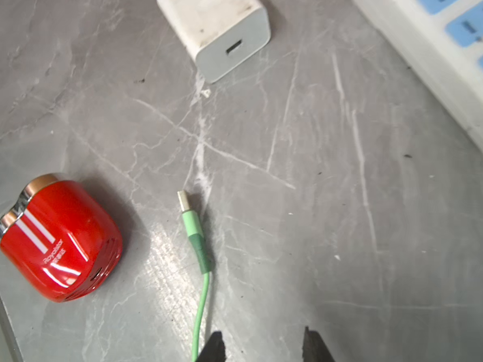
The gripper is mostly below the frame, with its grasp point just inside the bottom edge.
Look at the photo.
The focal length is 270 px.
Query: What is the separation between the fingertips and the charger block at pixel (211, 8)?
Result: About 0.176 meters.
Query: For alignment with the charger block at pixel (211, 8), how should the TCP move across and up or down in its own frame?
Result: 0.034 meters left, 0.107 meters up.
